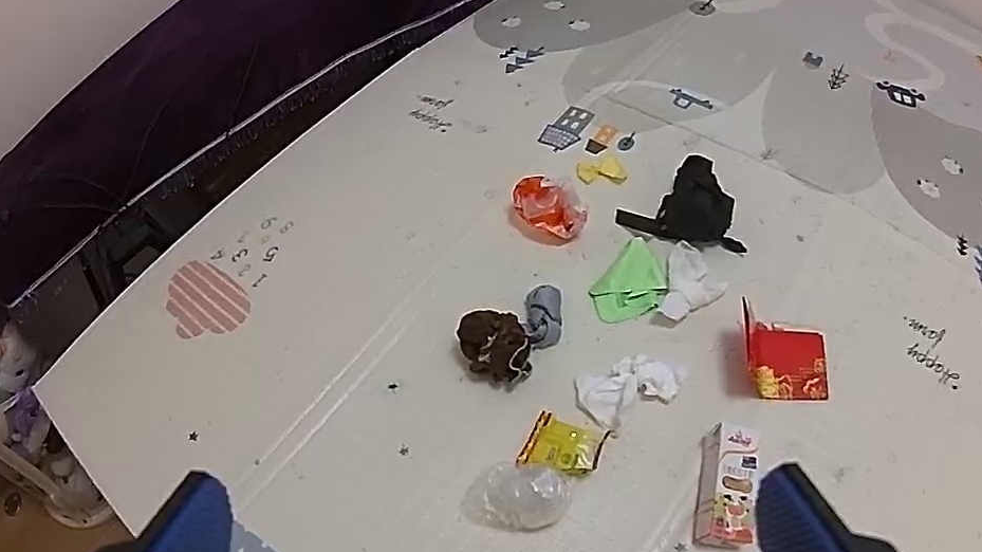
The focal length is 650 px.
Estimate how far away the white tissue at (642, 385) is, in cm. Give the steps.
Real size ≈ 12.3 cm
Edge pixels: (581, 408), (685, 370)
Apparent size = √((685 - 581)² + (408 - 370)²) = 111 px
Distance from the camera = focal length · real size / apparent size = 650 · 12.3 / 111 = 72.0 cm
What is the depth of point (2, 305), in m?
0.769
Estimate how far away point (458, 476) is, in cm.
64.4
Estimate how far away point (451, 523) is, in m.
0.615
